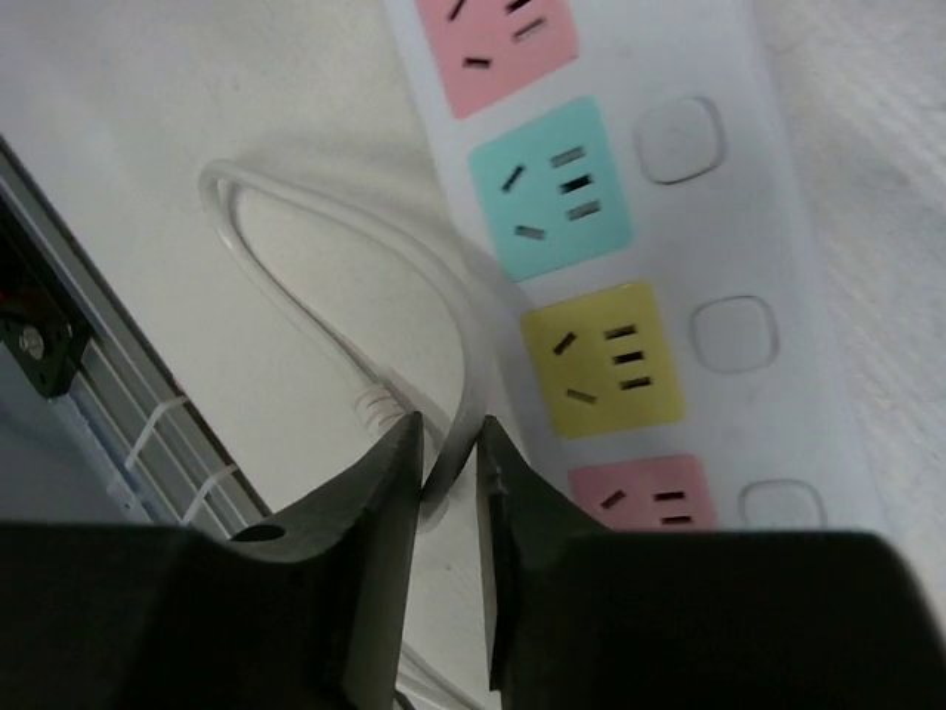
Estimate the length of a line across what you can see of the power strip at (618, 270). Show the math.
Actual size ≈ 7.3 cm
Edges: (489, 305), (808, 220)
Apparent size = √((808 - 489)² + (305 - 220)²) = 330 px
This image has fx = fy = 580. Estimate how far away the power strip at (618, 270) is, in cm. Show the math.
Distance from the camera = focal length × actual size / apparent size = 580 × 7.3 / 330 = 12.8 cm
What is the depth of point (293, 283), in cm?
22.5
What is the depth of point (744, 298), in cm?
12.1
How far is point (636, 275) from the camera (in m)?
0.131
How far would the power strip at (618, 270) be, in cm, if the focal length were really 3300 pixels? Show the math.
Distance from the camera = focal length × actual size / apparent size = 3300 × 7.3 / 330 = 73.0 cm
